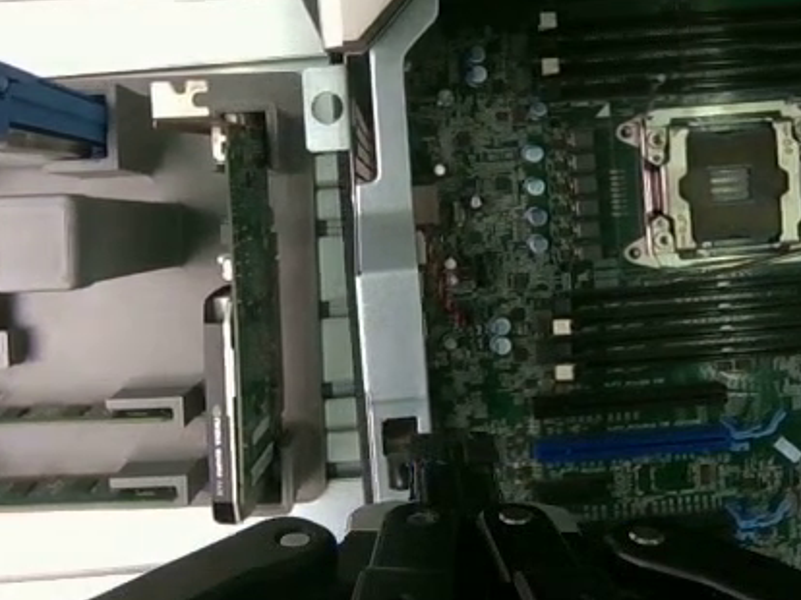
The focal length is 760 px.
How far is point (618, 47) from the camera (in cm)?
35.0
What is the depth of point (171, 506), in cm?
34.8
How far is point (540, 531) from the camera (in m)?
0.103
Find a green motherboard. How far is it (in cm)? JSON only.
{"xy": [794, 374], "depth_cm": 35.6}
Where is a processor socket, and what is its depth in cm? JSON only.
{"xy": [728, 171], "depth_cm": 35.1}
